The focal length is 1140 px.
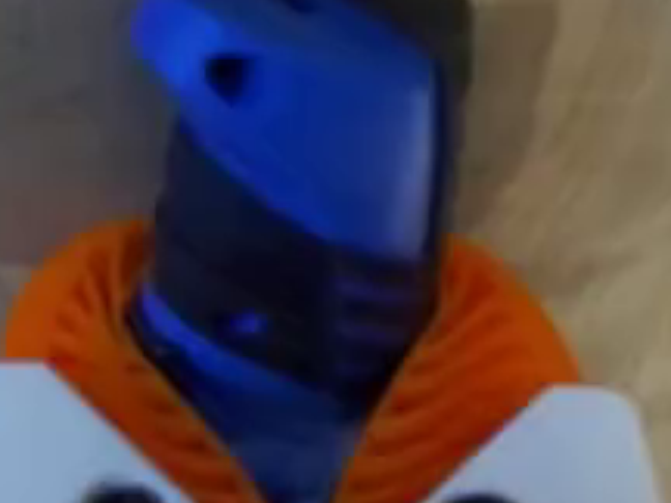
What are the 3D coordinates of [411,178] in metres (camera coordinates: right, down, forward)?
(0.010, -0.010, 0.157)

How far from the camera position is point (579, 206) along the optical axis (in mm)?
215

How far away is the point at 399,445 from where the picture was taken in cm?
15.4

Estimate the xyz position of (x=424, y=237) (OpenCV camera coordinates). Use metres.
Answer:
(0.012, -0.002, 0.164)

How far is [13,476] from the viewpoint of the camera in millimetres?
139

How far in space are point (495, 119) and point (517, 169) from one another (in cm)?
1.4

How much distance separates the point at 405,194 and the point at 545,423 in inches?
1.41

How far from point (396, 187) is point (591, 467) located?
4.5 centimetres

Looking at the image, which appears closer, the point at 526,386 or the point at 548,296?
the point at 526,386

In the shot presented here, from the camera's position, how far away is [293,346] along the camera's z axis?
0.538 ft

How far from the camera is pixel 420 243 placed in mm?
164

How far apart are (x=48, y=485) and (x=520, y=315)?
0.073 meters

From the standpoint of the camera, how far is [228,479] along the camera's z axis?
149mm

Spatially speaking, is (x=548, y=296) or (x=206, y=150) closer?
(x=206, y=150)

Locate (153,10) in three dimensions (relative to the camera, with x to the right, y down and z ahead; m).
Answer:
(-0.025, -0.033, 0.154)

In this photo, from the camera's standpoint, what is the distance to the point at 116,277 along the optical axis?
0.565 ft

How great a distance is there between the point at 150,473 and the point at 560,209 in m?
0.104

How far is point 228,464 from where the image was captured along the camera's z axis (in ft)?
0.495

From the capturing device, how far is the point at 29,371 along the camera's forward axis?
155mm

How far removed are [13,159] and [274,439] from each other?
59 millimetres
